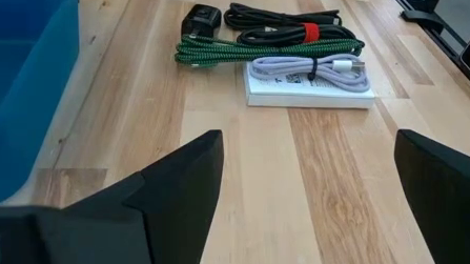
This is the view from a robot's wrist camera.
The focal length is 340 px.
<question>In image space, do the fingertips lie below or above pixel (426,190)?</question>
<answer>above</answer>
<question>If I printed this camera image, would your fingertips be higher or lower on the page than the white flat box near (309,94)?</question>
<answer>lower</answer>
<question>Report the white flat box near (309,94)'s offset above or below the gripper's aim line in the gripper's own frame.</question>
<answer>down by 6.2 centimetres</answer>
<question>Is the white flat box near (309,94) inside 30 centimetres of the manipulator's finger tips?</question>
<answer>yep</answer>
